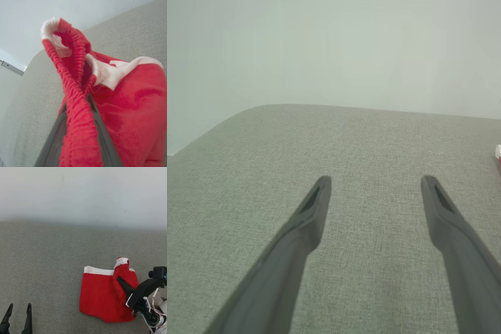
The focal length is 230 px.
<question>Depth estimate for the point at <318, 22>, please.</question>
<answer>561 millimetres.</answer>
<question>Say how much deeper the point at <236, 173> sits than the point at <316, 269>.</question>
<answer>112 millimetres.</answer>
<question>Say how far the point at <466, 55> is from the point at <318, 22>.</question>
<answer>367 millimetres.</answer>
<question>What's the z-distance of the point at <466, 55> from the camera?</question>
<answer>505 millimetres.</answer>
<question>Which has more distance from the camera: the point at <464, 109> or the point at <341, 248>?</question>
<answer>The point at <464, 109>.</answer>
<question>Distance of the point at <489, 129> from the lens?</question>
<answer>347 millimetres.</answer>
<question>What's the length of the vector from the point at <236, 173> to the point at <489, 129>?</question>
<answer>390 millimetres.</answer>
